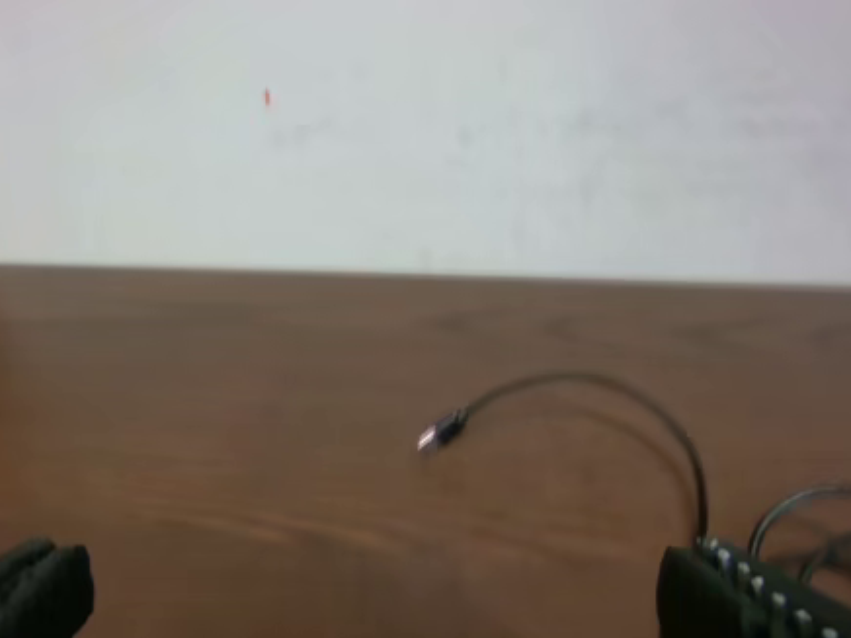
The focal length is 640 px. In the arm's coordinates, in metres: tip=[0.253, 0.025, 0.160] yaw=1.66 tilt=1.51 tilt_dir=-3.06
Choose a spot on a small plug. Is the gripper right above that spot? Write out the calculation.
Small plug: at (442, 432)
Going straight down, the gripper lands: below the image
Gap right in the image ≈ 0.037 m
Gap up in the image ≈ 0.255 m
Image right, in the arm's axes = (cos(yaw), sin(yaw)) = (cos(1.66), sin(1.66)) = (-0.089, 0.996)
Image up, in the arm's axes = (-sin(yaw), cos(yaw)) = (-0.996, -0.089)
Move = gap right × image right + gap up × image up = 0.037 × (-0.089, 0.996) + 0.255 × (-0.996, -0.089) = (-0.257, 0.014) m
Target = tip + move = (0.253, 0.025) + (-0.257, 0.014) = (-0.004, 0.039) m
Distance to move = √((-0.257)² + 0.014²) = 0.257 m
Lined up (within 0.02 m)? 0.257 ≥ 0.02, so no
